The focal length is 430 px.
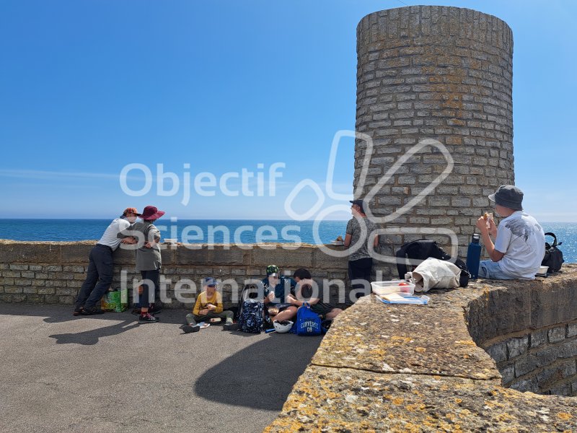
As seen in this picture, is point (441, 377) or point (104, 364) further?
point (104, 364)

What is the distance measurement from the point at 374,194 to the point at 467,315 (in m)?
4.49

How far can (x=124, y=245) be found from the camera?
8102 millimetres

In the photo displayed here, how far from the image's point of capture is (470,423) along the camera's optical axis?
1729mm

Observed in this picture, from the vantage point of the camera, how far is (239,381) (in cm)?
450

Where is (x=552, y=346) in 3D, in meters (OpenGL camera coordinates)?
(3.35, -1.65, -5.45)

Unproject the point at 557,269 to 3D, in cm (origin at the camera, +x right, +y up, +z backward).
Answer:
(365, -72, -584)

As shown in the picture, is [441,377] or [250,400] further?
[250,400]

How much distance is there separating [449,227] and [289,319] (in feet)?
11.2

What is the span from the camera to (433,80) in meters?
7.77

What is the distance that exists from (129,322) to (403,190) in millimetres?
5273

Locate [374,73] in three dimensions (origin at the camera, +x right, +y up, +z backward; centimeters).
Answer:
(162, 268, -811)

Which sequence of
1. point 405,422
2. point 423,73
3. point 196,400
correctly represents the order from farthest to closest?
point 423,73 → point 196,400 → point 405,422

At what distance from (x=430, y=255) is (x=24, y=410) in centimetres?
479

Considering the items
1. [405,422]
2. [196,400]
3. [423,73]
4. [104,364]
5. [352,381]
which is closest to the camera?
[405,422]

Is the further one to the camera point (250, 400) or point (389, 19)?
point (389, 19)

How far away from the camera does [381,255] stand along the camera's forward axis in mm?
7875

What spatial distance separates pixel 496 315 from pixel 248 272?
4483 millimetres

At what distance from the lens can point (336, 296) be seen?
7699 mm

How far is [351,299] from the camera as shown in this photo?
7.36 metres

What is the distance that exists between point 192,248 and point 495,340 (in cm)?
532

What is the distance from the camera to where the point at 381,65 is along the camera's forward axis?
8031mm

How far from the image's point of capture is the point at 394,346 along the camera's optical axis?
2674 millimetres
